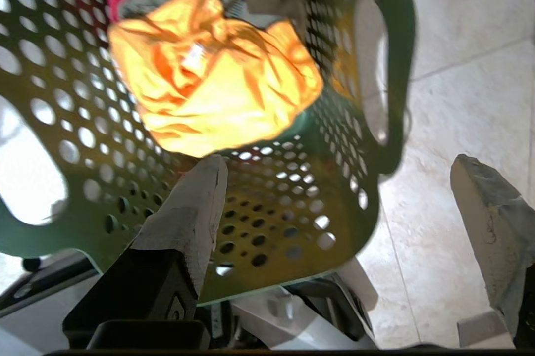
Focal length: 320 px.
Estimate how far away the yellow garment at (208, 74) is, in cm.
35.3
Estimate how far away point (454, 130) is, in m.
0.649
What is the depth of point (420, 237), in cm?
78.9
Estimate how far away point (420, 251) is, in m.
0.816
